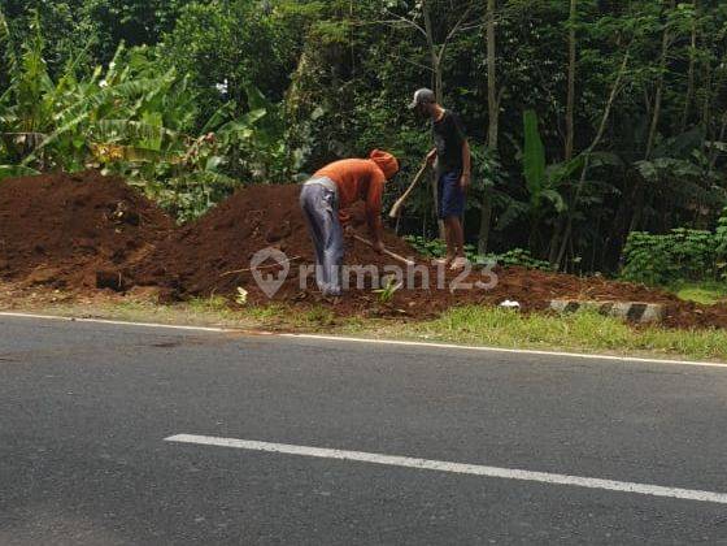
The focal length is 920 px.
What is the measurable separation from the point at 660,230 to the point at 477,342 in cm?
1096

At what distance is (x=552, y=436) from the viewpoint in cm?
506

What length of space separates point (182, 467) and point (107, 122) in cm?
1239

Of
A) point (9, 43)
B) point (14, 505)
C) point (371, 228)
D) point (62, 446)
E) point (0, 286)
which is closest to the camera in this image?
point (14, 505)

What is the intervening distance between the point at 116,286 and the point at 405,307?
390 cm

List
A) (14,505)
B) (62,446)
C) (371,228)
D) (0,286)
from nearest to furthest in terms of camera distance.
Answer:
(14,505)
(62,446)
(371,228)
(0,286)

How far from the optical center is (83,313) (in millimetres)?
10309

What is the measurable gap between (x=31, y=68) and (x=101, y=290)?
617cm

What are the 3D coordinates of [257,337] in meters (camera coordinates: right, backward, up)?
(-0.98, -8.56, -0.59)

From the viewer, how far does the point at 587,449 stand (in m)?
4.80

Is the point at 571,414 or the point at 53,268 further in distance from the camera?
the point at 53,268

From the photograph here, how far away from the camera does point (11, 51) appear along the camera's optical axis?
16.7 meters

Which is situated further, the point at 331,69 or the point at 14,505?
the point at 331,69

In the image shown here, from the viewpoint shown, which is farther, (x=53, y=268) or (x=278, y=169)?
(x=278, y=169)

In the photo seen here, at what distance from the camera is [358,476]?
4.34 m

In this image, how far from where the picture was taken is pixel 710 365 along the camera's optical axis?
7259mm

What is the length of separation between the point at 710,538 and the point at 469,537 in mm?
945

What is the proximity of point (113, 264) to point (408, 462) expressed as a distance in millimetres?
8665

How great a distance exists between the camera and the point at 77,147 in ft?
54.1

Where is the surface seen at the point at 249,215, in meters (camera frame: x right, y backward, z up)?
(-1.52, -12.34, 0.77)

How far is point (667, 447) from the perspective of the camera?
484cm

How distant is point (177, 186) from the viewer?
55.2 feet

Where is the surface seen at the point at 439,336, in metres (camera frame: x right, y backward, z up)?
(0.72, -8.75, -0.60)
